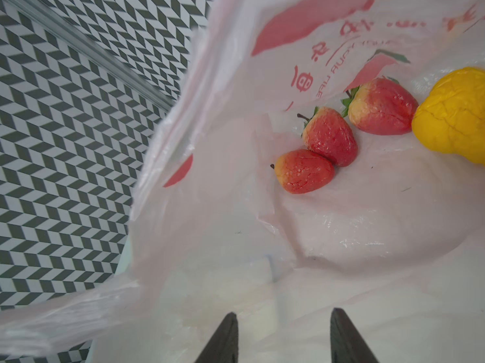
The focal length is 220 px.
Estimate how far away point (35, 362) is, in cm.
51.1
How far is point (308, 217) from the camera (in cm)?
27.1
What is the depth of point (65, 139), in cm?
52.1
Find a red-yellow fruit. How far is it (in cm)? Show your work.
Position in the image: (305, 171)
Edge pixels: (278, 181), (327, 160)
Span in pixels = sqrt((327 - 278)^2 + (181 - 160)^2) = 53 px
Real span: about 6.0 cm
Distance = focal length * real span / span in pixels = 220 * 6.0 / 53 = 24.9 cm
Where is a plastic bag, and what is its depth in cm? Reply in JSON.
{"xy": [427, 243], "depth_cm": 19.6}
